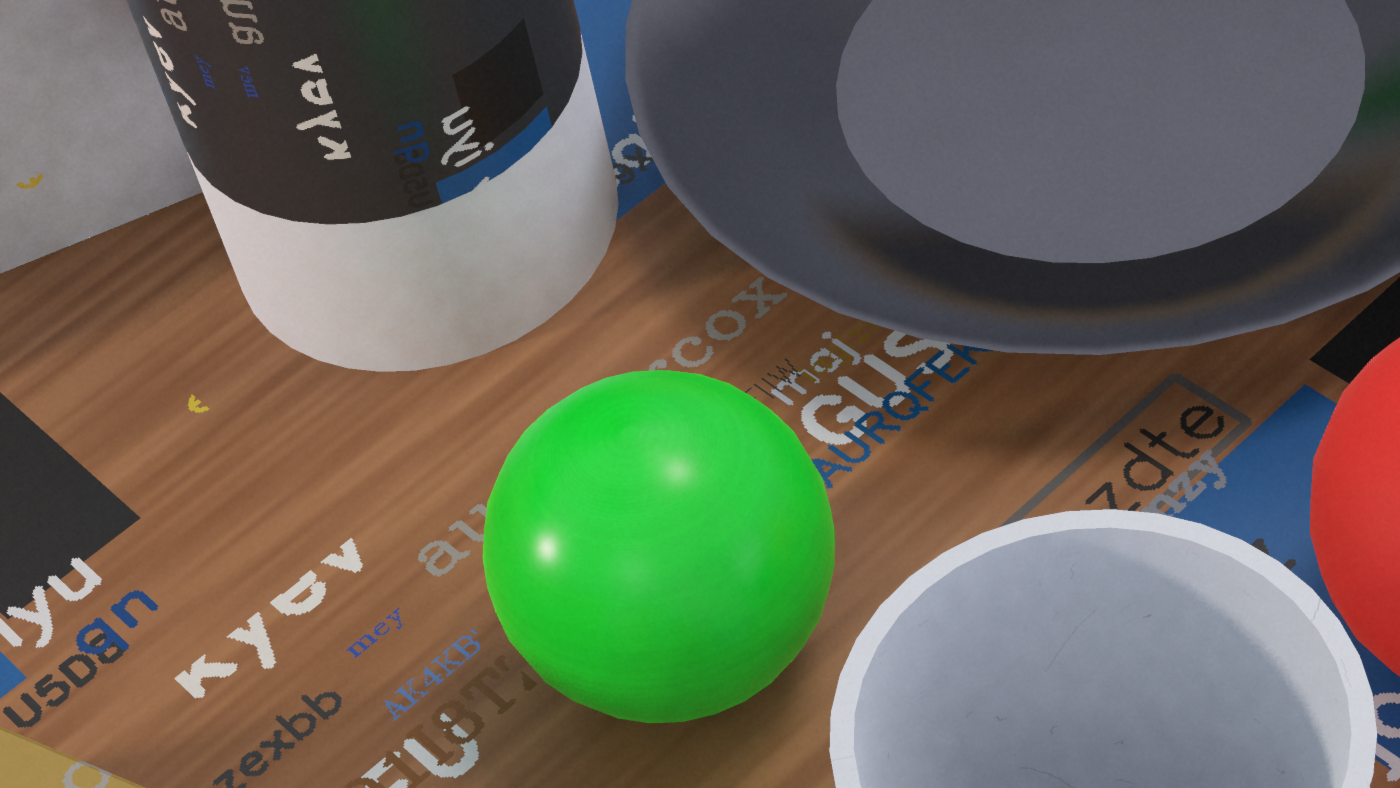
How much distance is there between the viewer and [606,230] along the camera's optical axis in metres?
0.539

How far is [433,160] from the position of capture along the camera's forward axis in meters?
0.490

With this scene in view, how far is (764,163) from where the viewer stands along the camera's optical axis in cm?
53.1

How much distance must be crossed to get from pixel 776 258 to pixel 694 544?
3.49 inches

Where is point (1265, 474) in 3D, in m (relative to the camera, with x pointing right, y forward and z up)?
(0.097, 0.482, -0.014)

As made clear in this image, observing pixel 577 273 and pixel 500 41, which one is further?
pixel 577 273

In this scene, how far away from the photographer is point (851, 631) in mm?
474

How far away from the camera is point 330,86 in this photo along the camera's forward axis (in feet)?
1.550

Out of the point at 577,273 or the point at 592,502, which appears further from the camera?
the point at 577,273

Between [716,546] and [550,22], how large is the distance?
115 millimetres

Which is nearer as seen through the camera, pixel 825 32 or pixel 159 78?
pixel 159 78

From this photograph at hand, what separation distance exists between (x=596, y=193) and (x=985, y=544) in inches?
7.18

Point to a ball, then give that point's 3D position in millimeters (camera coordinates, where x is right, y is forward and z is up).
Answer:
(659, 546), at (-6, 427, -23)

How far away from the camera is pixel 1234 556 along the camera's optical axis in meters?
0.360

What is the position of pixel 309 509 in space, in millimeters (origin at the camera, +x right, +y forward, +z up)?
(-70, 509, -21)

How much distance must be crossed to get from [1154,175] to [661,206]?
0.094m

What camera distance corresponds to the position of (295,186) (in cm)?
49.2

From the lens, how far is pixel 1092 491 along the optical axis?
0.486 metres
